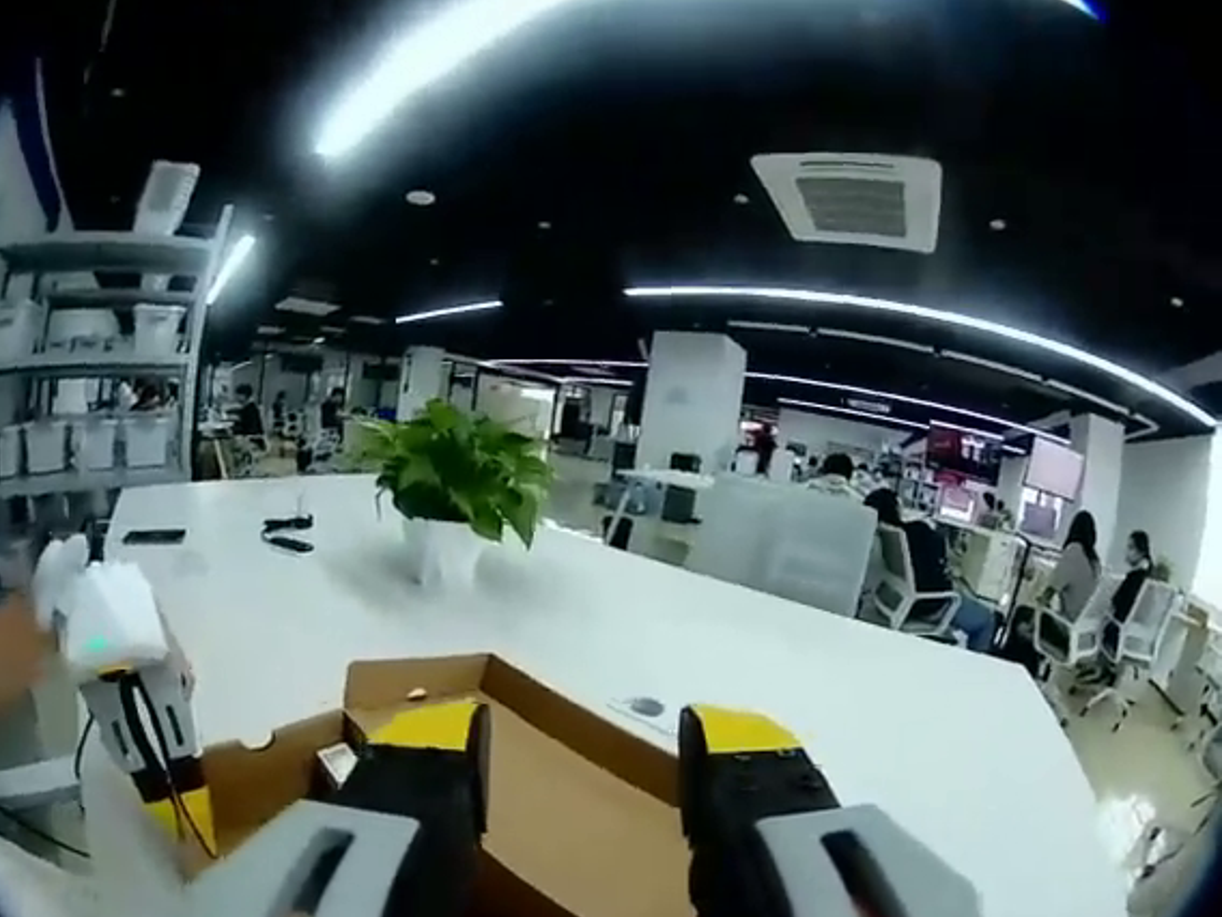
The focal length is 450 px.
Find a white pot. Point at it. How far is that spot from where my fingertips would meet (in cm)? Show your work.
Where the fingertips would meet: at (609, 691), depth ≈ 12.8 cm
White pot: at (444, 556), depth ≈ 75.4 cm
Ahead = object depth − fingertip depth = 75.4 − 12.8 = 62.6 cm
Right of the fingertips ≈ -22.9 cm
Down from the fingertips ≈ 3.1 cm
Distance = √(ahead² + right² + down²) = √(62.6² + (-22.9)² + 3.1²) = 66.7 cm
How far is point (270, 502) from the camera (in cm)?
115.6
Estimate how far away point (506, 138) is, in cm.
186.6
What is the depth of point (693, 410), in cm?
510.9
